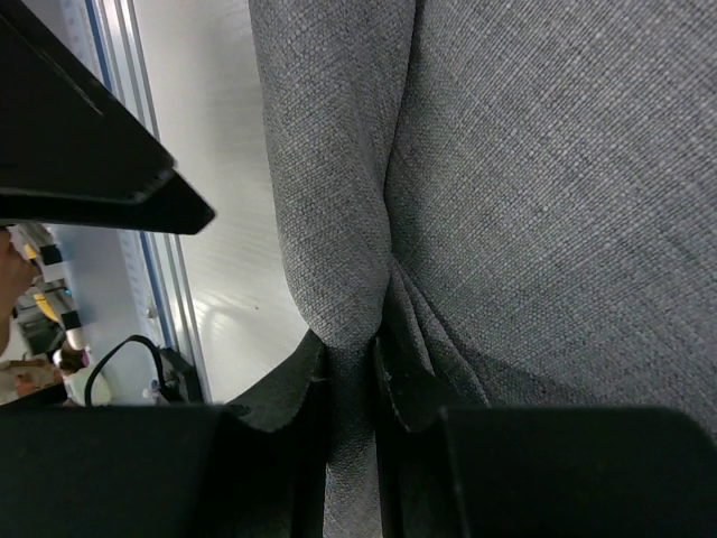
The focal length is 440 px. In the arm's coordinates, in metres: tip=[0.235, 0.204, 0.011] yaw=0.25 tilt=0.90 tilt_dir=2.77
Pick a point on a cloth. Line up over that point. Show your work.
Cloth: at (491, 163)
Where the gripper would land: (368, 322)
Gap right in the picture ≈ 0.041 m
Gap up in the picture ≈ 0.060 m
Picture right, in the arm's axes = (cos(yaw), sin(yaw)) = (cos(0.25), sin(0.25)) = (0.969, 0.247)
Picture up, in the arm's axes = (-sin(yaw), cos(yaw)) = (-0.247, 0.969)
Move = gap right × picture right + gap up × picture up = 0.041 × (0.969, 0.247) + 0.060 × (-0.247, 0.969) = (0.025, 0.068) m
Target = tip + move = (0.235, 0.204) + (0.025, 0.068) = (0.260, 0.272) m
Length of the move = √(0.025² + 0.068²) = 0.072 m
Lined up already (within 0.02 m)? 0.072 ≥ 0.02, so no
